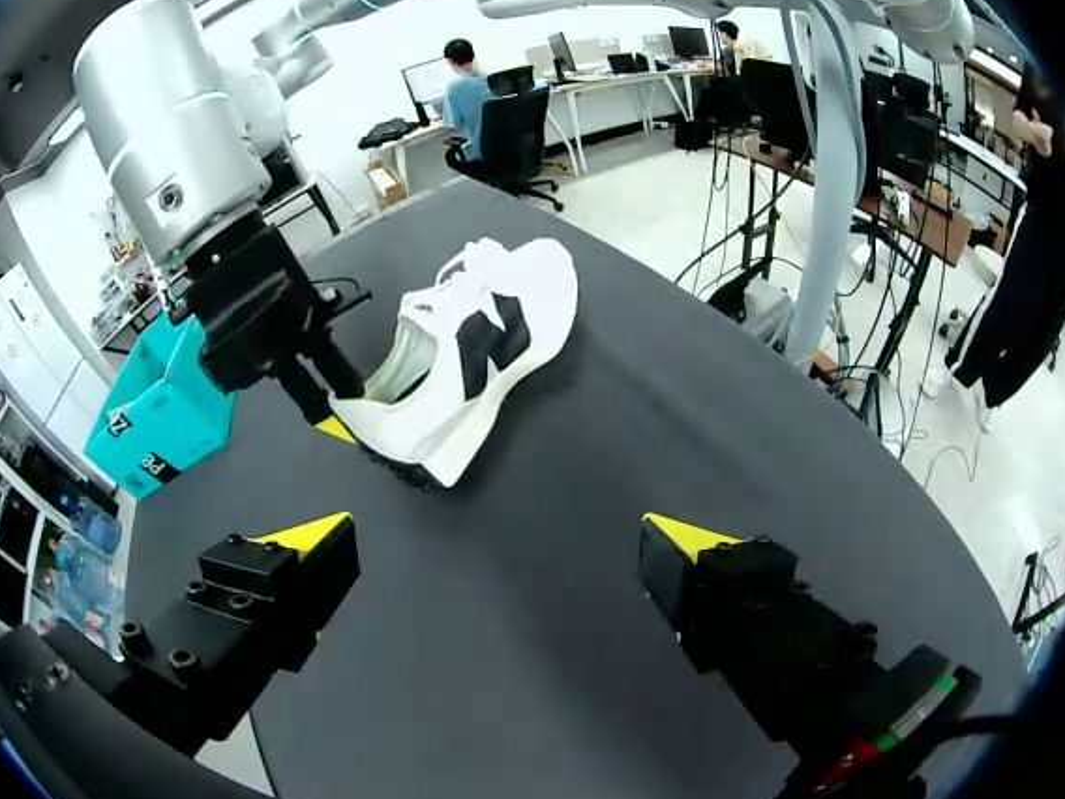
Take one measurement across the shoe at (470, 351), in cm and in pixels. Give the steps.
Actual size ~ 12.5 cm
Endpoints: (404, 299), (514, 386)
Size in pixels = sqrt((514 - 404)**2 + (386 - 299)**2) = 140 px
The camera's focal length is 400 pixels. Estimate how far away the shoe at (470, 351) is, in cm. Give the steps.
Distance = focal length * actual size / size in pixels = 400 * 12.5 / 140 = 35.7 cm
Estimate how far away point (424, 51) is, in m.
2.387
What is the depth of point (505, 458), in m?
0.378
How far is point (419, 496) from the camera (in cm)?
37.3
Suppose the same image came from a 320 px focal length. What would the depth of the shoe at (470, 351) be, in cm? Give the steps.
Distance = focal length * actual size / size in pixels = 320 * 12.5 / 140 = 28.6 cm
